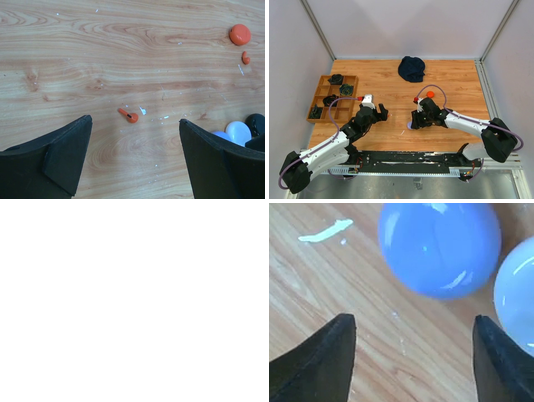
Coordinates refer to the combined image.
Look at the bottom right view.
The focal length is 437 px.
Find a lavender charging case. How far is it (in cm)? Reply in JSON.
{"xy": [440, 235], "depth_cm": 15.8}
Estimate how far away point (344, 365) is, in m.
0.13
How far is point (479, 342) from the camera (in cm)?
13.6
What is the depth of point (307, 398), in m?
0.09
